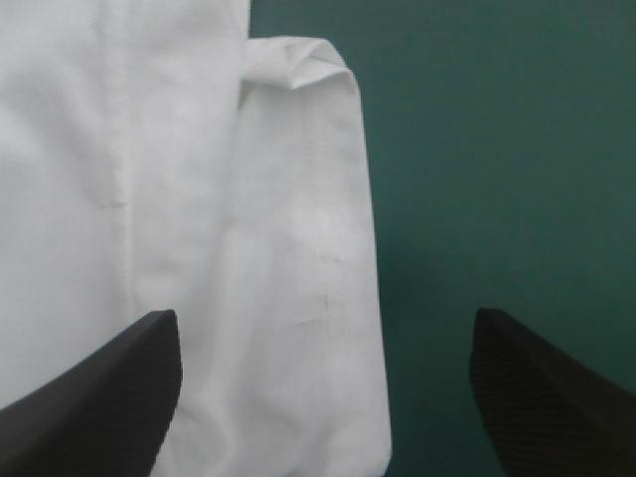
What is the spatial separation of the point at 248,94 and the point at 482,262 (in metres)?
0.110

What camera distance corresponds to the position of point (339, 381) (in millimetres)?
188

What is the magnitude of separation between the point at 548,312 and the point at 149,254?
154 mm

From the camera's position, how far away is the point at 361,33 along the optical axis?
18.8 centimetres

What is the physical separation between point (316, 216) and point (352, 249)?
19mm

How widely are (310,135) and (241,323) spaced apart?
0.250ft

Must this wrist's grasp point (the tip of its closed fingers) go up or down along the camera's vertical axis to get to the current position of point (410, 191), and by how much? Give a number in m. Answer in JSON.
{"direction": "up", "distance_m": 0.041}

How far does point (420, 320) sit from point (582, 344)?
0.208 feet

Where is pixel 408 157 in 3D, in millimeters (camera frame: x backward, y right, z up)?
(-189, 35, 22)

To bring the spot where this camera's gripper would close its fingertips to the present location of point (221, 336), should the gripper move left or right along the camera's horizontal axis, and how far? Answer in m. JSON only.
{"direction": "left", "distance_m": 0.038}

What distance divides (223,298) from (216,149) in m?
0.057

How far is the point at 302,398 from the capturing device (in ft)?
0.617

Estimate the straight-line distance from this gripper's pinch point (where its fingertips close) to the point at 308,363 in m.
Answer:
0.070

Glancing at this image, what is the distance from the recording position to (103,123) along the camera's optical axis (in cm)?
18.5

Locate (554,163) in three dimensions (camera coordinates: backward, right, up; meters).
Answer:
(-0.191, 0.091, 0.020)

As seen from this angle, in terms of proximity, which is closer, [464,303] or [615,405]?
[615,405]

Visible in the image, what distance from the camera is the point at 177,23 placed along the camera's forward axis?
0.179m

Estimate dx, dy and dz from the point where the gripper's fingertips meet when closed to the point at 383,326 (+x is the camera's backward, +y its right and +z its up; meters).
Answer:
(-0.067, 0.024, -0.011)

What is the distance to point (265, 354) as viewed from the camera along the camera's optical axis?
18.8 centimetres

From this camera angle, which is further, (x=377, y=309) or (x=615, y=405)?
(x=377, y=309)

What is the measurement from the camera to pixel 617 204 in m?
0.191

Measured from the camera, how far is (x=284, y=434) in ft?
0.617

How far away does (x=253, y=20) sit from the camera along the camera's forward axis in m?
0.187

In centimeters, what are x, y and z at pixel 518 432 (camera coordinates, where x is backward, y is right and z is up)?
(-9.8, 4.0, -4.3)

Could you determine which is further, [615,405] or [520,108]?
[520,108]
